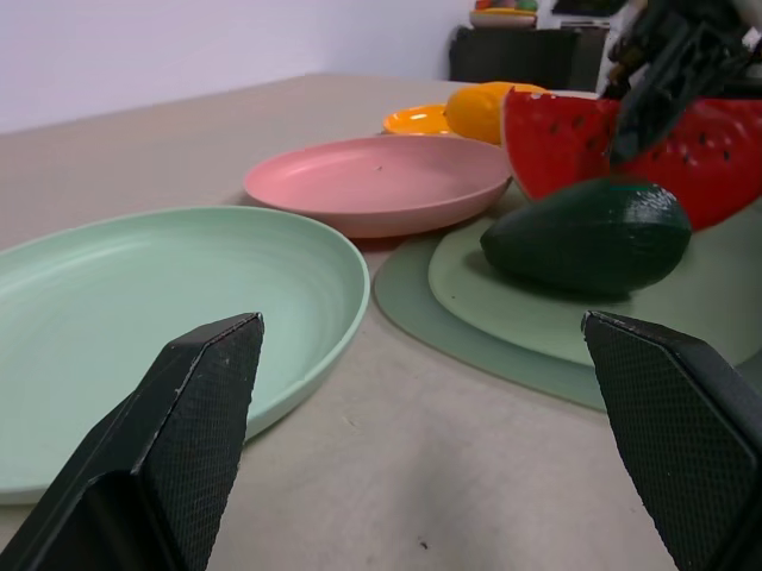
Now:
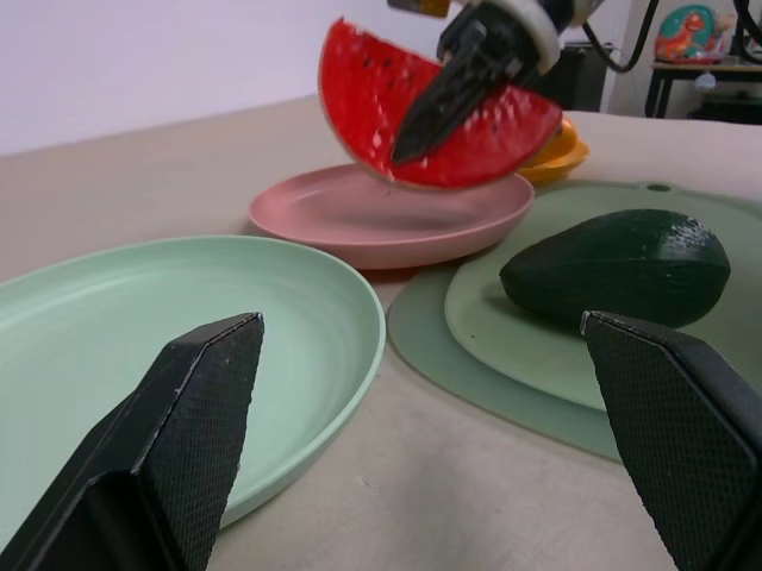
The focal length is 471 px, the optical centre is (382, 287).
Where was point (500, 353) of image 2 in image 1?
[478, 312]
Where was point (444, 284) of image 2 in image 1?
[429, 251]
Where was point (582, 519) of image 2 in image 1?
[543, 450]
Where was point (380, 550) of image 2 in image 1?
[361, 476]
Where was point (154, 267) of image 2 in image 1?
[154, 236]
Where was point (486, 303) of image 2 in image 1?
[467, 268]
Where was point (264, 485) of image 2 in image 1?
[258, 420]
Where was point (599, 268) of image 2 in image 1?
[571, 232]
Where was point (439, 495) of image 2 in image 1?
[416, 432]
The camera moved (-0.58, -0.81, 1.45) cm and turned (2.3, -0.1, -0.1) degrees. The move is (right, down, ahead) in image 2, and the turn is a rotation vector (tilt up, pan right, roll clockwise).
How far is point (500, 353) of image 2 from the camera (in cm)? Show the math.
In image 1: (478, 312)
Lens distortion: small
Without the rotation = (478, 312) rotated by (-2.3, 0.1, 0.1) degrees = (479, 331)
Shift in y = 331 - 353 = -22 px
Pixels from centre = 331 - 287 = 44 px
Depth = (focal length · move down - pixels from centre · move ahead) / shift = (471 · (-0.81) - 44 · 1.45) / (-22) = (-381.51 - 63.8) / (-22) = -445.31 / (-22) = 20.2 cm
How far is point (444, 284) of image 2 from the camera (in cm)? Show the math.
In image 1: (429, 251)
Lens distortion: small
Without the rotation = (429, 251) rotated by (-2.3, 0.1, 0.1) degrees = (430, 270)
Shift in x = 430 - 444 = -14 px
Pixels from centre = 430 - 382 = 48 px
Depth = (focal length · move right - pixels from centre · move ahead) / shift = (471 · (-0.58) - 48 · 1.45) / (-14) = (-273.18 - 69.6) / (-14) = -342.78 / (-14) = 24.5 cm
